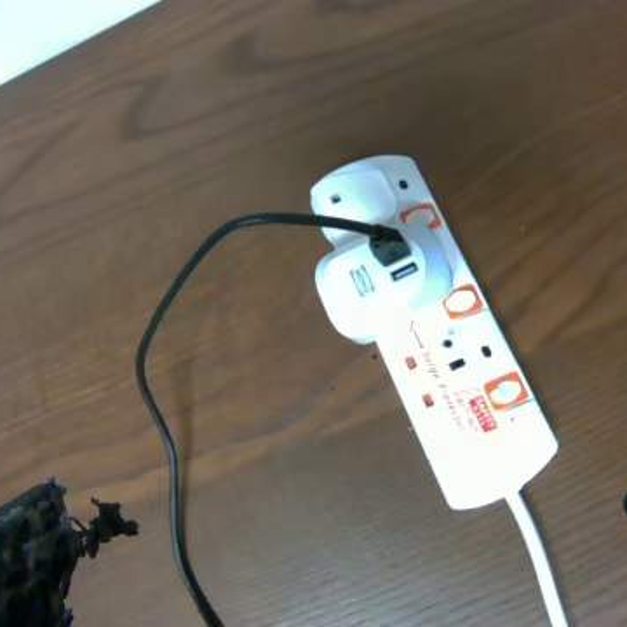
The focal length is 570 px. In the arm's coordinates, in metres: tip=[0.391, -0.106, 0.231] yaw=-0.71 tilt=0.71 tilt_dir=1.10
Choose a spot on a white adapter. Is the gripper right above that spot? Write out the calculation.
White adapter: pixel (356, 286)
Spot straight below the gripper: (418, 479)
Gap right in the picture ≈ -0.025 m
Gap up in the picture ≈ 0.098 m
Picture right, in the arm's axes = (cos(yaw), sin(yaw)) = (cos(-0.71), sin(-0.71)) = (0.758, -0.652)
Picture up, in the arm's axes = (-sin(yaw), cos(yaw)) = (0.652, 0.758)
Move = gap right × picture right + gap up × picture up = -0.025 × (0.758, -0.652) + 0.098 × (0.652, 0.758) = (0.045, 0.091) m
Goal = tip + move = (0.391, -0.106) + (0.045, 0.091) = (0.436, -0.015) m
Length of the move = √(0.045² + 0.091²) = 0.102 m
Lined up (within 0.02 m)? 0.102 ≥ 0.02, so no
